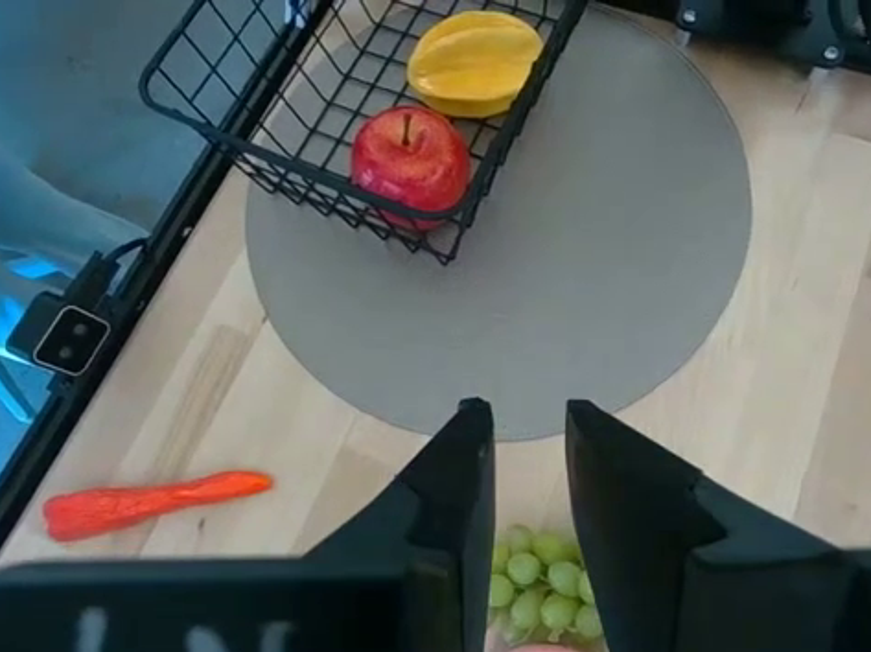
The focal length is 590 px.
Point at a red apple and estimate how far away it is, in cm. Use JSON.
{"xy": [409, 153], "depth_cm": 38.3}
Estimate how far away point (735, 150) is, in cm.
44.5
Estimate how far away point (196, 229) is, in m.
0.465
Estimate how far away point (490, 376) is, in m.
0.408
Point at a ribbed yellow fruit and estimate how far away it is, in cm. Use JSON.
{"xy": [474, 56], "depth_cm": 42.6}
